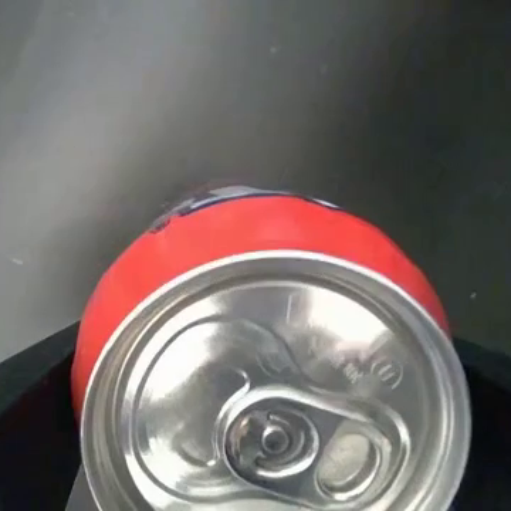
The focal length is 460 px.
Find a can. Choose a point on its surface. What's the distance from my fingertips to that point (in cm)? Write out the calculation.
Where the fingertips would meet: at (256, 341), depth ≈ 11.0 cm
Can: at (224, 298), depth ≈ 7.4 cm
Forward = object depth − fingertip depth = 7.4 − 11.0 = -3.6 cm
Right of the fingertips ≈ -0.8 cm
Down from the fingertips ≈ -1.3 cm
Distance = √(forward² + right² + down²) = √((-3.6)² + (-0.8)² + (-1.3)²) = 3.9 cm
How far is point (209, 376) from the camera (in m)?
0.075
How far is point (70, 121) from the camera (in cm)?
18.8
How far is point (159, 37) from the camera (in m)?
0.189
